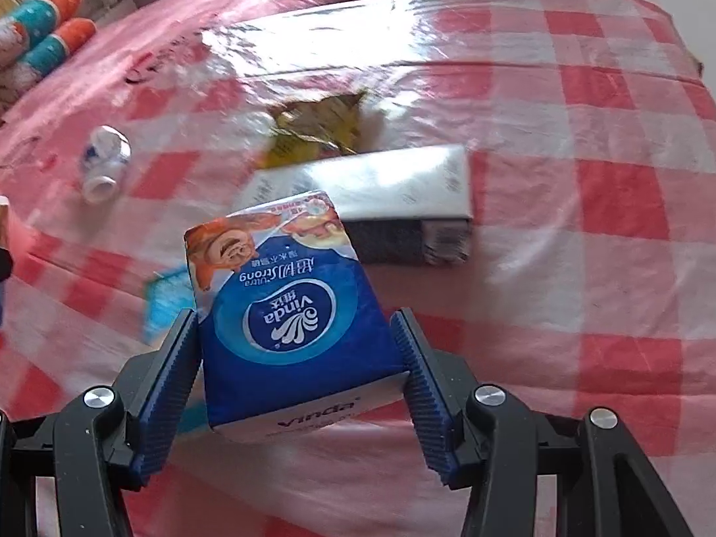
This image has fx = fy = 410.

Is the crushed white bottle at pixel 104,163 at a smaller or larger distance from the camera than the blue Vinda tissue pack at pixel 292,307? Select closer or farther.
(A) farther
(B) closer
A
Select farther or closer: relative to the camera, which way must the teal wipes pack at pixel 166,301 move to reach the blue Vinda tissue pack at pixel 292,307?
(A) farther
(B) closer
B
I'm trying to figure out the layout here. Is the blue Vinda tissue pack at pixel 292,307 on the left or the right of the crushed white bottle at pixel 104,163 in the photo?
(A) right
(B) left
A
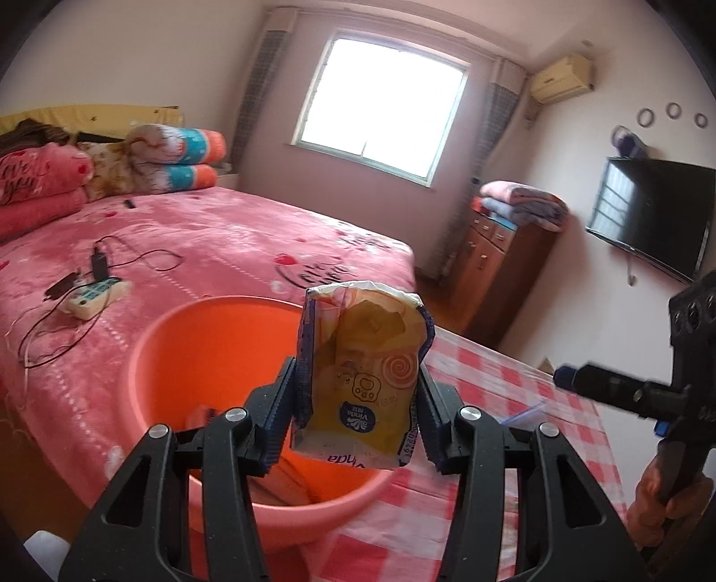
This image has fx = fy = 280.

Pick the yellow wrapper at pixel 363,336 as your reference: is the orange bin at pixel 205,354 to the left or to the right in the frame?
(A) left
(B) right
A
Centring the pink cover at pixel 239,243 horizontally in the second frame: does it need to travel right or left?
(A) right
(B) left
A
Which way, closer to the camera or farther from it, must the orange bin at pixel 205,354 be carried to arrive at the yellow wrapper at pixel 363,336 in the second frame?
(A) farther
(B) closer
B
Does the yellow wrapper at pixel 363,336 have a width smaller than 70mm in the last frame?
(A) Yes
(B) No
A
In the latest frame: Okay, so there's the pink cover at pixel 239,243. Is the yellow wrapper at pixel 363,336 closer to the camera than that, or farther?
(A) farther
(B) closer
B
